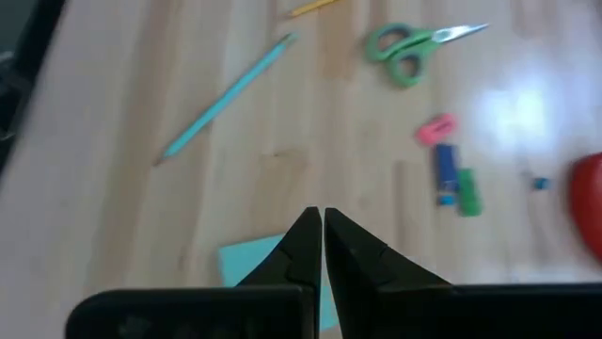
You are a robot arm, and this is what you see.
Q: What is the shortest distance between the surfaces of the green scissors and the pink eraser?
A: 0.043 m.
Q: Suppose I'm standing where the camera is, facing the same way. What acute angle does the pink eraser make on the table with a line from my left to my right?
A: 32 degrees.
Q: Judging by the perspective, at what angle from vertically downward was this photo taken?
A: 22 degrees.
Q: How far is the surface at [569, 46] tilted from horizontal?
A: 0 degrees.
